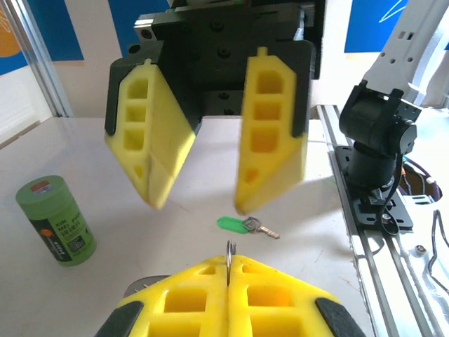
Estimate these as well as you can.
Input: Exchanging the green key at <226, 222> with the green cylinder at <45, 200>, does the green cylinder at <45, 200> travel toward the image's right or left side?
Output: right
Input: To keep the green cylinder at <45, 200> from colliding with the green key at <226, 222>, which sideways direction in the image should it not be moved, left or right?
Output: right
